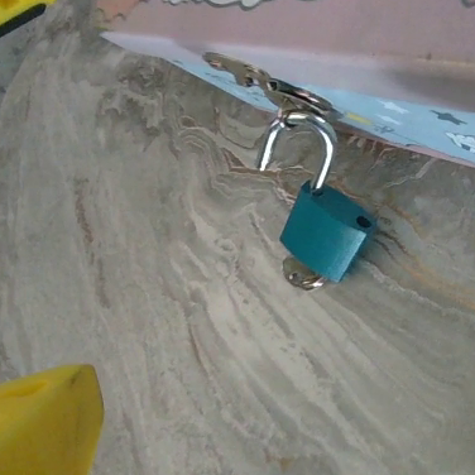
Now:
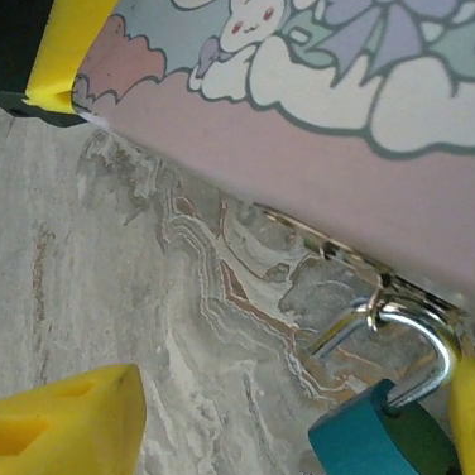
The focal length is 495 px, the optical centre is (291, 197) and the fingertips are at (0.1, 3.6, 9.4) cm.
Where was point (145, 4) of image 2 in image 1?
out of view
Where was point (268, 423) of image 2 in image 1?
[269, 236]
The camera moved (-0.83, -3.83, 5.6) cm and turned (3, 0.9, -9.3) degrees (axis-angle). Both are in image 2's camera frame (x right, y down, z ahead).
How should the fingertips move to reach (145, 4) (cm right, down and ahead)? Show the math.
In image 1: out of view, so can't triangulate
Depth by eye ≈ 10.7 cm
Right of the camera = (x - centre x) × depth / focal length = (145 - 291) × 10.7 / 495 = -3.2 cm
Down from the camera = (y - centre y) × depth / focal length = (4 - 197) × 10.7 / 495 = -4.2 cm
Offset = (right, down, depth) - fingertips = (-3.2, -4.2, 10.7) - (0.1, 3.6, 9.4) = (-3.3, -7.8, 1.3) cm
Would closing now pinch that exact spot? no
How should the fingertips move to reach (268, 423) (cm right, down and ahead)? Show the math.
In image 1: (269, 236)
Lens distortion: small
With the camera's turn undone = (269, 236) rotated by (-3, -0.9, 9.3) degrees = (253, 257)
Parallax in y = 257 - 423 = -166 px
Pixels from centre = 257 - 197 = 60 px
Depth = (focal length × move down - pixels from centre × move ahead) / parallax = (495 × (-3.83) - 60 × 5.6) / (-166) = (-1895.85 - 336) / (-166) = -2231.85 / (-166) = 13.4 cm
Right of the camera = (x - centre x) × depth / focal length = (268 - 291) × 13.4 / 495 = -0.6 cm
Down from the camera = (y - centre y) × depth / focal length = (423 - 197) × 13.4 / 495 = 6.1 cm
Offset = (right, down, depth) - fingertips = (-0.6, 6.1, 13.4) - (0.1, 3.6, 9.4) = (-0.7, 2.5, 4.0) cm
Would closing now pinch that exact spot? no
